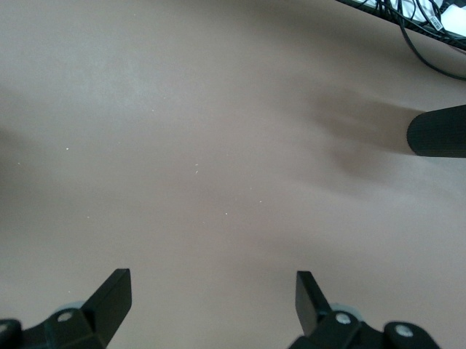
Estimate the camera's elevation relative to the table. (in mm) about 591mm
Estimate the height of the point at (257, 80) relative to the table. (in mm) about 0mm
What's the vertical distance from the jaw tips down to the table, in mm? about 433mm
